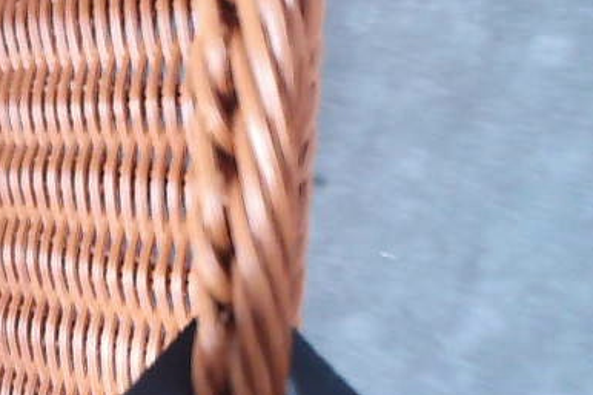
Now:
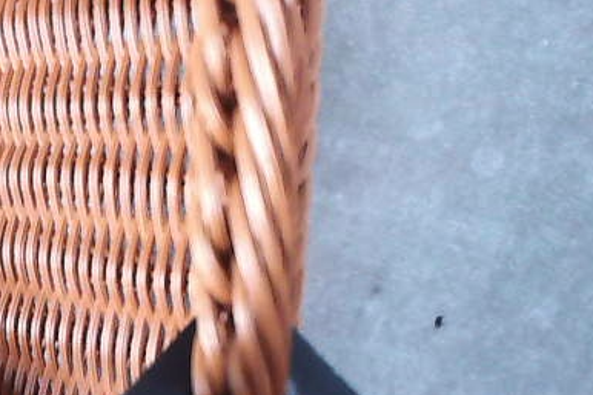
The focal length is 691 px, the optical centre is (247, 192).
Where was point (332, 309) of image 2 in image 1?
hidden
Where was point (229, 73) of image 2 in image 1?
moved
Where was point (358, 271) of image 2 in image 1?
hidden
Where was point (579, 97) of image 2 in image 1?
out of view
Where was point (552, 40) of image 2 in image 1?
out of view
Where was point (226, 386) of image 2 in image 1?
on the gripper
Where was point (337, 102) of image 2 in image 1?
out of view
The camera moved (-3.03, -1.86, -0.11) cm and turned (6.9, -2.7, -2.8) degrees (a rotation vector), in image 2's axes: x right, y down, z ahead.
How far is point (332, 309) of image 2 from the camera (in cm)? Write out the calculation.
Match in image 1: hidden, so can't triangulate
Depth by eye ≈ 25.8 cm
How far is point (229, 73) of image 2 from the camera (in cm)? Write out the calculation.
Match in image 1: it moved, so can't triangulate
Depth by eye ≈ 8.7 cm
